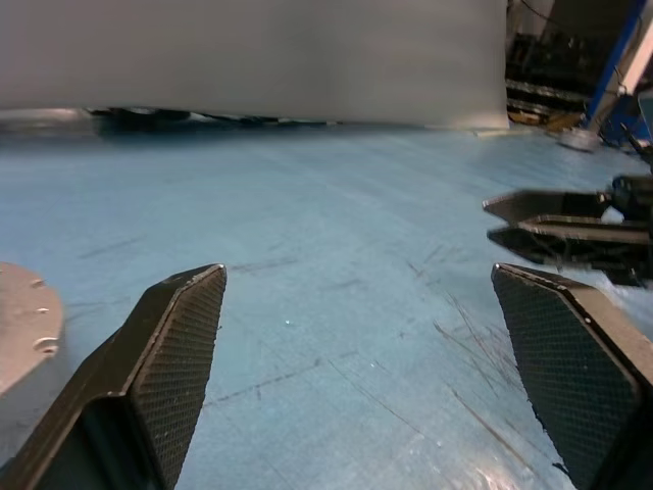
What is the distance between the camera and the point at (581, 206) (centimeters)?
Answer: Along the camera's viewing axis, the point at (581, 206) is 26.1 centimeters out.
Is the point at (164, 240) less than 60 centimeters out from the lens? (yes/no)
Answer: Yes
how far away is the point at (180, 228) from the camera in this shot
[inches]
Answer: Looking through the camera, the point at (180, 228) is about 11.4 inches away.
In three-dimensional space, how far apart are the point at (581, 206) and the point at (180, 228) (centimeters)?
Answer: The segment joining the point at (581, 206) and the point at (180, 228) has a length of 27.5 centimeters.
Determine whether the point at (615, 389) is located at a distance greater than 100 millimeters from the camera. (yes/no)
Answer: No
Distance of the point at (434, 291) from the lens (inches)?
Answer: The point at (434, 291) lies at roughly 10.7 inches from the camera.
